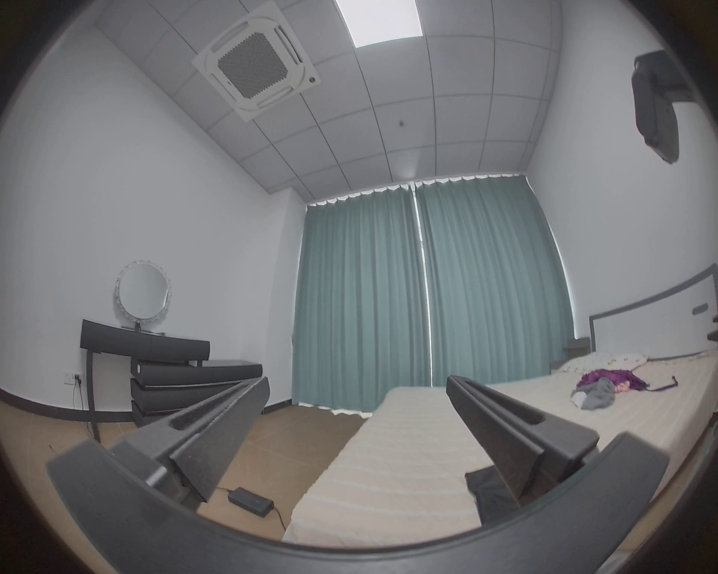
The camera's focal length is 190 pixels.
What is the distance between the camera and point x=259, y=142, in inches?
Roughly 69.5 in.
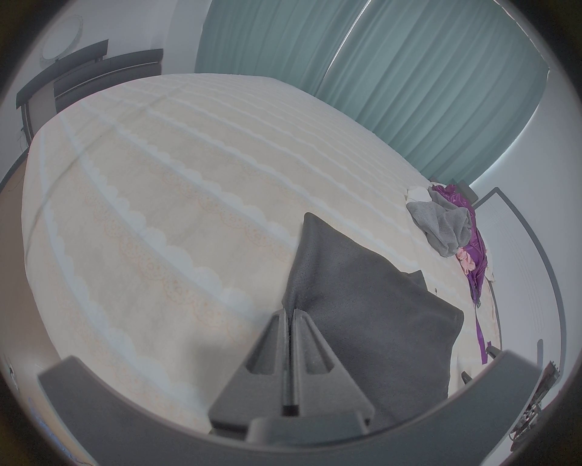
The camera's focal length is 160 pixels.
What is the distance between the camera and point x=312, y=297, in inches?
Roughly 4.8 in.
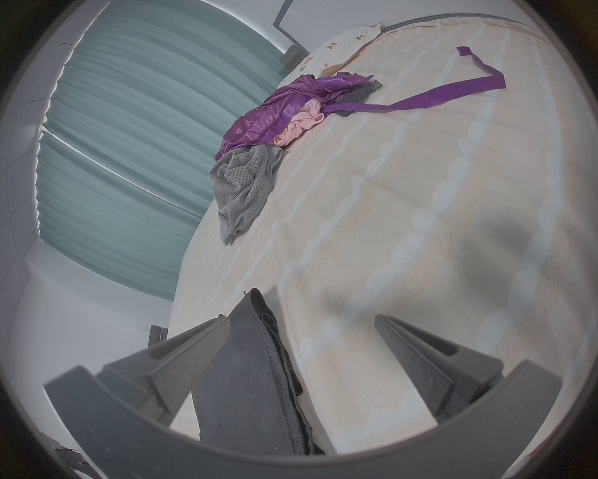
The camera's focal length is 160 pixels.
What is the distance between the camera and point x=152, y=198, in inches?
Roughly 47.1 in.
